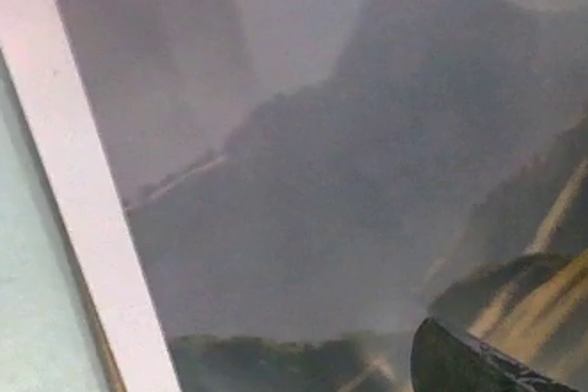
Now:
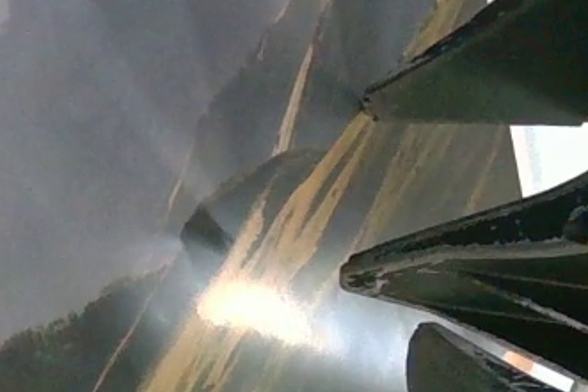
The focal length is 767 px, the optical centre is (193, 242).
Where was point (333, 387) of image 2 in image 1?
out of view
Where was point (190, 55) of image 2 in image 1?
[483, 144]
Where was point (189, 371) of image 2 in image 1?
out of view
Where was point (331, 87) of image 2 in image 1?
out of view
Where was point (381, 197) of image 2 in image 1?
out of view
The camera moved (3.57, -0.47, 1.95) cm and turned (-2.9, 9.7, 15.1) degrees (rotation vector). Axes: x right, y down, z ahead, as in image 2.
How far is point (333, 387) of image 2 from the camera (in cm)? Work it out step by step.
Match in image 1: out of view, so can't triangulate
Depth by eye: about 29.5 cm
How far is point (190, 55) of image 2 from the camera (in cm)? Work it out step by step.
Match in image 1: (483, 144)
Lens distortion: small
With the camera's turn undone = (483, 144) rotated by (2.9, -9.7, -15.1) degrees = (307, 57)
Disparity in x = 307 - 190 = 117 px
Pixels from centre = 307 - 193 = 114 px
Depth = (focal length * move right - pixels from centre * move ahead) / disparity = (767 * 3.57 - 114 * 1.95) / 117 = (2738.19 - 222.3) / 117 = 2515.89 / 117 = 21.5 cm
